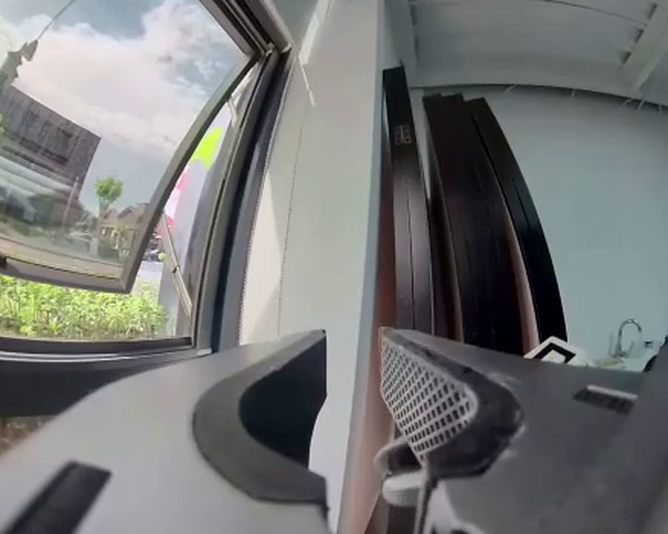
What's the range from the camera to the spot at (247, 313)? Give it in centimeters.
About 45 centimetres.
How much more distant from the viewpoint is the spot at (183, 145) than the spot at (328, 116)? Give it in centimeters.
It's 7 centimetres farther away.
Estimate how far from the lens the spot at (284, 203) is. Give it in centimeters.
I'd estimate 44 centimetres.
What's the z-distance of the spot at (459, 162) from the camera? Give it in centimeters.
Depth: 48 centimetres.
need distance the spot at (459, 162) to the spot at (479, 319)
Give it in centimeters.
About 38 centimetres apart.
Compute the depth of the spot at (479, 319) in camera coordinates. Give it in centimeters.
Roughly 45 centimetres from the viewpoint.
